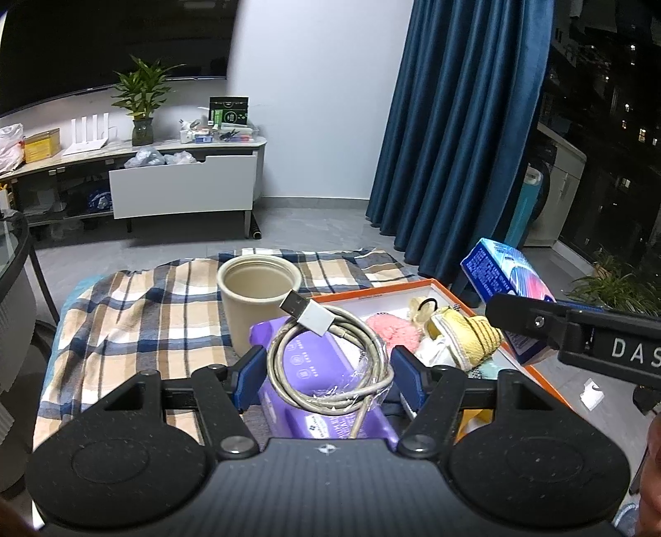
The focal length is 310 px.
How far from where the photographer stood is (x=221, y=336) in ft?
1.202

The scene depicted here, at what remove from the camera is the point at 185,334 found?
1.178ft

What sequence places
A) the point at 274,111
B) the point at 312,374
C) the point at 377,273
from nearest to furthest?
the point at 312,374 < the point at 377,273 < the point at 274,111

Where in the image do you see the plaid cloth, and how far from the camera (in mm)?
[131,314], 353 mm

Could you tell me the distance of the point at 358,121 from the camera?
1.576m

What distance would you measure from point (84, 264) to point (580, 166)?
10.720ft

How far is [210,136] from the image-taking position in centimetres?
115.2

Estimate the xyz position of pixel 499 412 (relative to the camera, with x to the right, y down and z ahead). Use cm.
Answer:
(4.4, 3.4, 6.6)

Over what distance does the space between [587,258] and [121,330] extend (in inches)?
113.18

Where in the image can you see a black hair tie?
(426,305)

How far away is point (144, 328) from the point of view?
0.351 meters

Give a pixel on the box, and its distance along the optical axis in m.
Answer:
(392, 290), 0.440 m

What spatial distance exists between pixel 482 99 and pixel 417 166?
1.552ft

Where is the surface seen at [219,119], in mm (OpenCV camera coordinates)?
(-532, -777, 1264)

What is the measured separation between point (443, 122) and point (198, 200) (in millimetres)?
1084

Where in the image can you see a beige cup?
(257, 301)

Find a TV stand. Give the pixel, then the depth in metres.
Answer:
[164,181], 1.008 metres

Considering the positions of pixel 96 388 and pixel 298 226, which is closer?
pixel 96 388

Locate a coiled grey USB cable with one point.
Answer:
(330, 363)

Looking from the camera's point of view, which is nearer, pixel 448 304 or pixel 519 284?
pixel 519 284

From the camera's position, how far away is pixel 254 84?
1.289 metres

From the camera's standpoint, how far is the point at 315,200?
1.802 m

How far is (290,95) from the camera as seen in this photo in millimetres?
1384
